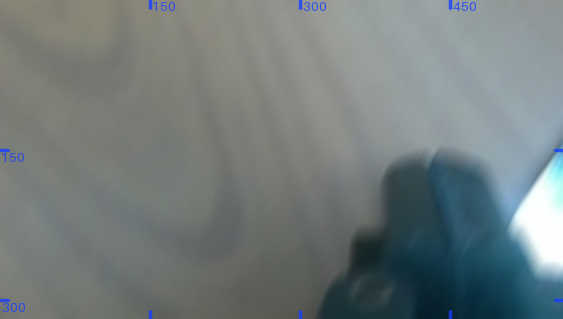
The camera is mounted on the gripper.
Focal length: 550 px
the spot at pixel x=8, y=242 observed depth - 13.3 cm
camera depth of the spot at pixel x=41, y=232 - 13.1 cm
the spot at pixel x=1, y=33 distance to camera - 14.3 cm
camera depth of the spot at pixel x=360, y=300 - 6.8 cm
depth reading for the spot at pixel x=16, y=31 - 14.2 cm
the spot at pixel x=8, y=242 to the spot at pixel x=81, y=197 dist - 1.9 cm
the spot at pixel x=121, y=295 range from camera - 12.4 cm
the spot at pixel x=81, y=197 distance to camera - 13.0 cm
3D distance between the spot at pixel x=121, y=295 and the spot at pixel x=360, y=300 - 7.2 cm
